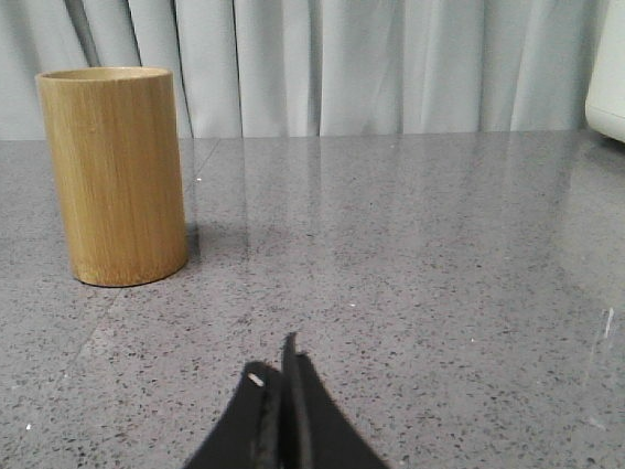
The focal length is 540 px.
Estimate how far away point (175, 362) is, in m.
0.279
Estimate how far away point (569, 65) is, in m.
0.681
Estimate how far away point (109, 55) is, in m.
0.720
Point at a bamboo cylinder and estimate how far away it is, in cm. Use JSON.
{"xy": [109, 116], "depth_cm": 31.1}
